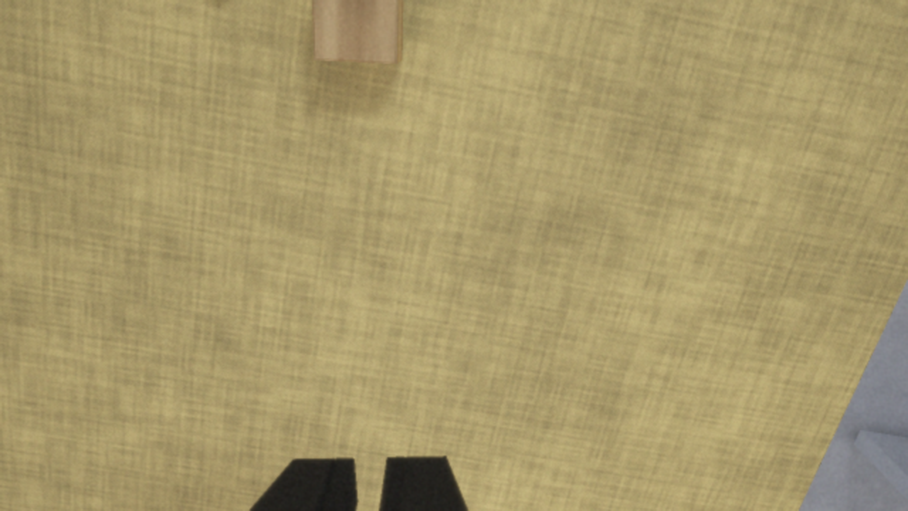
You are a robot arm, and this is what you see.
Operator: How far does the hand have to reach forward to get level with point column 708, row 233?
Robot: Something like 5.0 inches.
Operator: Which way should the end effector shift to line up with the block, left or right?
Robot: I'm going with left.
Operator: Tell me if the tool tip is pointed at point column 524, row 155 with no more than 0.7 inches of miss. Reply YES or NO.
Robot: NO
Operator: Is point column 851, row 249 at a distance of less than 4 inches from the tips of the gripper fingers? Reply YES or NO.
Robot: NO
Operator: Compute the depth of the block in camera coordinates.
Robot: I'd estimate 6.2 inches.
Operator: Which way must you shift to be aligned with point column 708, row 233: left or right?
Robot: The answer is right.
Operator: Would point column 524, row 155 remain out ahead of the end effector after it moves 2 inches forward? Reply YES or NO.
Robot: YES
